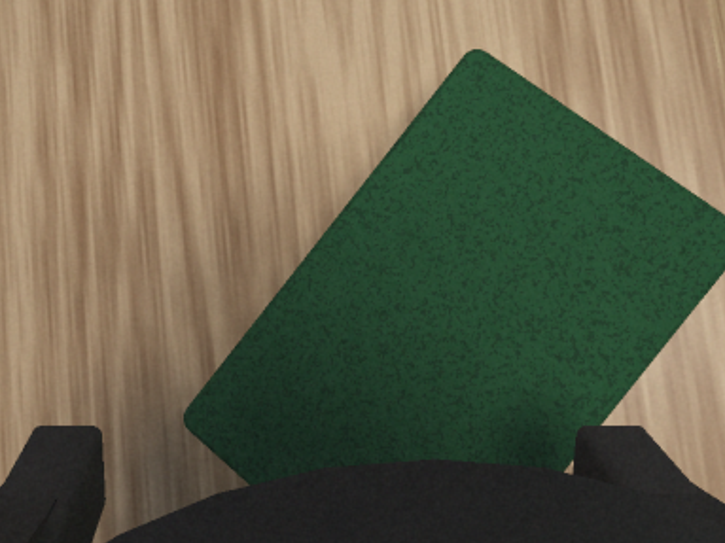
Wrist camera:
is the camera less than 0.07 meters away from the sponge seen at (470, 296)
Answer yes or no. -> No.
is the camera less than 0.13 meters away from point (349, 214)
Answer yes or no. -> No.
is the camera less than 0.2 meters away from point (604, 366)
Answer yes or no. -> Yes.
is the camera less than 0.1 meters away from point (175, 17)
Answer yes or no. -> No.
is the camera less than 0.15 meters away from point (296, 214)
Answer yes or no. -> No.
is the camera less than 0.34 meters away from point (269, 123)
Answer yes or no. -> Yes.
